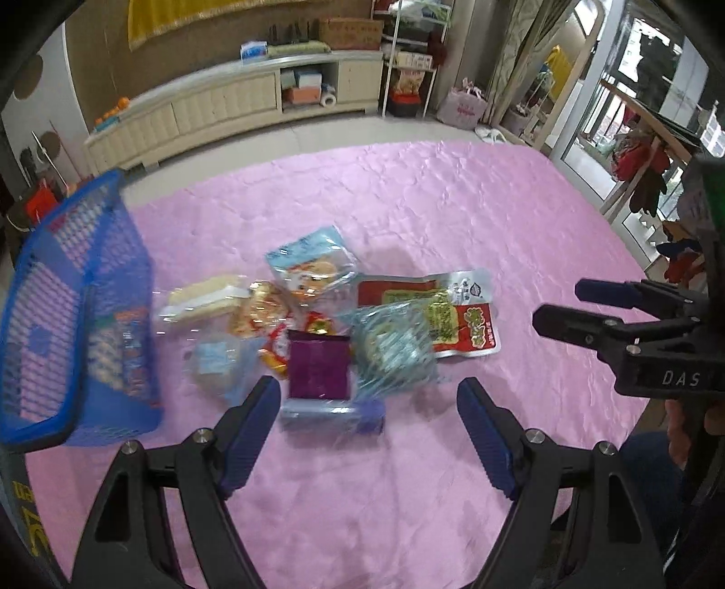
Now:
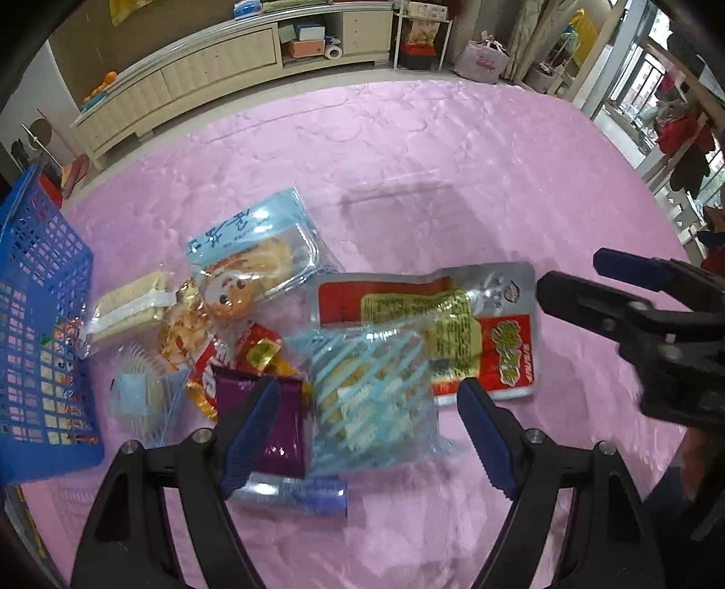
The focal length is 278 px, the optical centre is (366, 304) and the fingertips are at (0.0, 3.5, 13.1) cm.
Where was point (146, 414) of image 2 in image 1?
[225, 373]
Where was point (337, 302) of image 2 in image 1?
[369, 294]
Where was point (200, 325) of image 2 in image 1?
[272, 310]
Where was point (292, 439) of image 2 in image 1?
[341, 378]
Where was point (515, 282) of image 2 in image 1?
[477, 283]
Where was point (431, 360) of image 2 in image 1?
[427, 328]
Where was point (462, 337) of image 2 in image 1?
[445, 316]
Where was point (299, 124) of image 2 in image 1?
[324, 177]
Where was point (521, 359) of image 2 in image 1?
[485, 331]
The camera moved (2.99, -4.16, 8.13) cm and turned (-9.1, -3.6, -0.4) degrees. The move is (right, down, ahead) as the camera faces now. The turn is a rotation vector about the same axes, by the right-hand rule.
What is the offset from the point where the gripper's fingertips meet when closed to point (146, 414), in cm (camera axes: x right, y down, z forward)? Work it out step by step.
Same point in image 1: (225, 373)
Lens distortion: too large to triangulate
Depth ≈ 11.1 cm
Right of the camera ≈ -12.5 cm
Down from the camera ≈ 6.2 cm
Offset = (right, down, depth) - fingertips = (-12.5, 6.2, 11.1) - (0.0, 3.5, 13.1) = (-12.5, 2.7, -2.0) cm
Would the fingertips close on that exact spot? no
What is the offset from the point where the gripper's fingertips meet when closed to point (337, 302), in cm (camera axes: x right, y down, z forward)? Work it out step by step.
Same point in image 1: (369, 294)
Lens distortion: small
With the camera's turn undone = (369, 294) rotated by (9.1, 3.6, 0.4) degrees = (387, 249)
Parallax in y = 249 - 302 = -53 px
Pixels from centre = 249 - 304 = -55 px
Depth = (focal length * move down - pixels from centre * move ahead) / parallax = (278 * (-4.16) - (-55) * 8.13) / (-53) = (-1156.48 - (-447.15)) / (-53) = -709.33 / (-53) = 13.4 cm
Right of the camera = (x - centre x) * depth / focal length = (337 - 366) * 13.4 / 278 = -1.4 cm
Down from the camera = (y - centre y) * depth / focal length = (302 - 304) * 13.4 / 278 = -0.1 cm
Offset = (right, down, depth) - fingertips = (-1.4, -0.1, 13.4) - (0.0, 3.5, 13.1) = (-1.4, -3.6, 0.3) cm
Would the fingertips close on that exact spot? no
